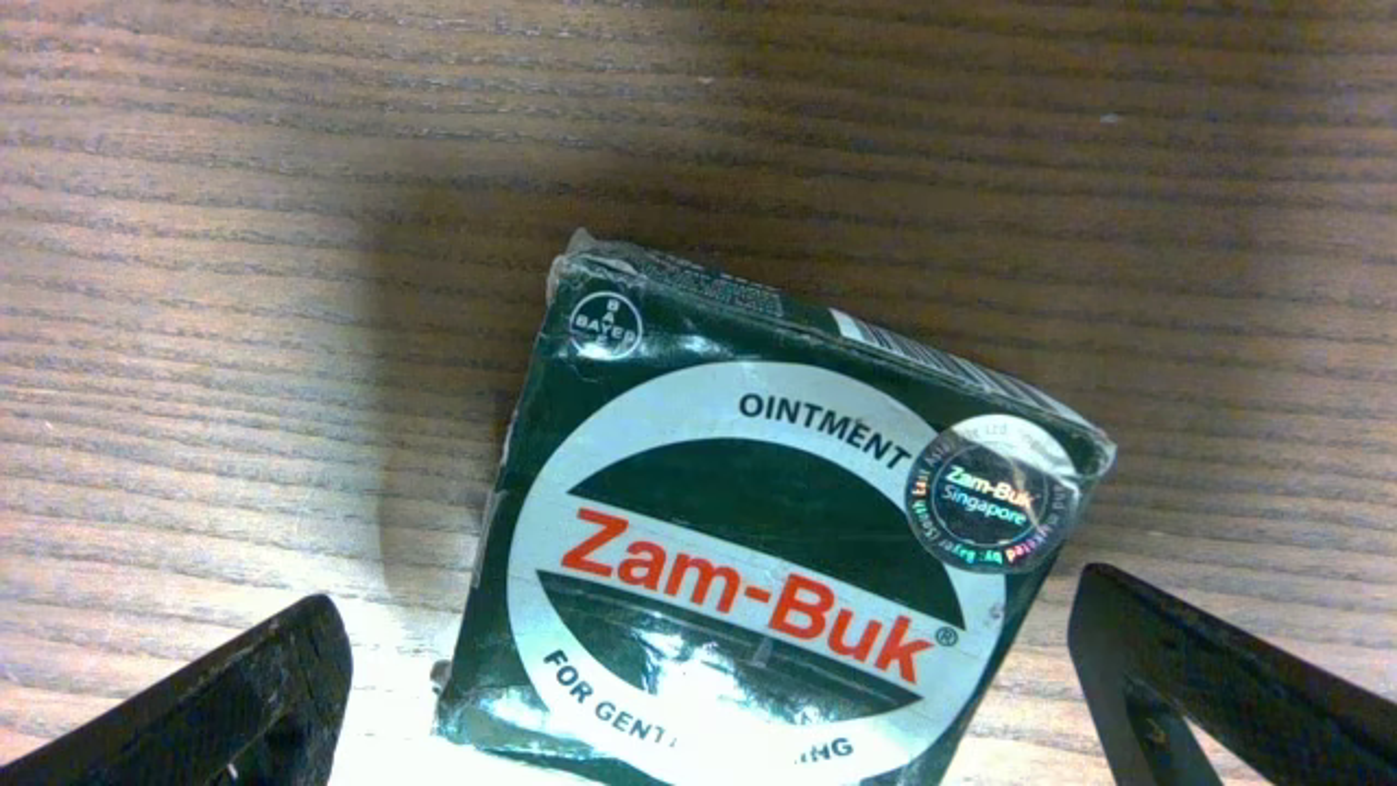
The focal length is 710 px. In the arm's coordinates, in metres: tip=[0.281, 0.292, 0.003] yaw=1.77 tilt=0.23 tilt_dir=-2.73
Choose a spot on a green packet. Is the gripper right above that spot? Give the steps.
Green packet: pixel (793, 492)
Spot straight below the gripper: (690, 649)
Gap right in the picture ≈ 0.012 m
Gap up in the picture ≈ 0.025 m
Picture right, in the arm's axes = (cos(yaw), sin(yaw)) = (cos(1.77), sin(1.77)) = (-0.198, 0.980)
Picture up, in the arm's axes = (-sin(yaw), cos(yaw)) = (-0.980, -0.198)
Move = gap right × picture right + gap up × picture up = 0.012 × (-0.198, 0.980) + 0.025 × (-0.980, -0.198) = (-0.027, 0.007) m
New position = tip + move = (0.281, 0.292) + (-0.027, 0.007) = (0.254, 0.299) m
Length of the move = √((-0.027)² + 0.007²) = 0.028 m
Lined up (within 0.02 m)? 0.028 ≥ 0.02, so no
